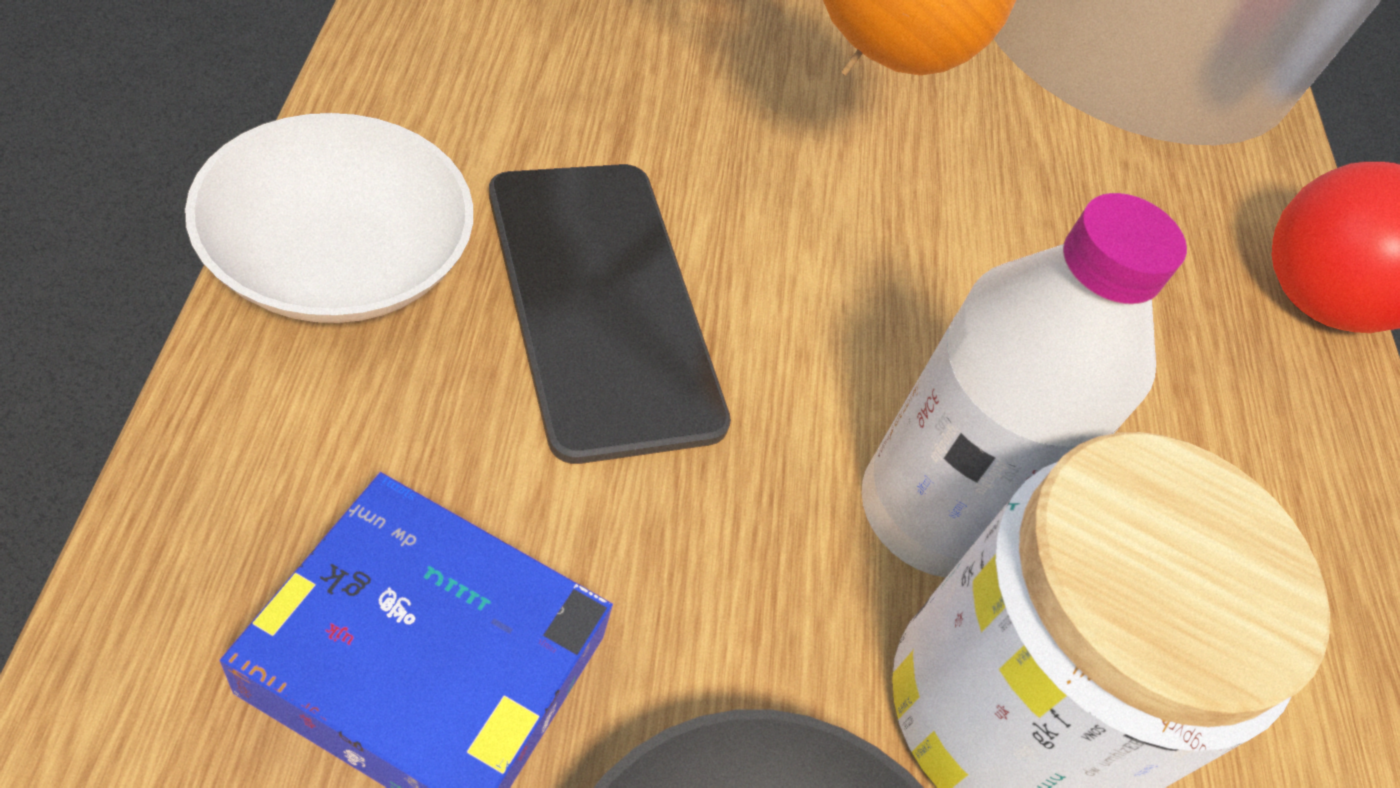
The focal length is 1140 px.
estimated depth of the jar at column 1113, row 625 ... 0.285 m
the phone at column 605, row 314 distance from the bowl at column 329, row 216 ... 0.119 m
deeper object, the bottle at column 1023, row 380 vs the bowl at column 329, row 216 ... the bowl
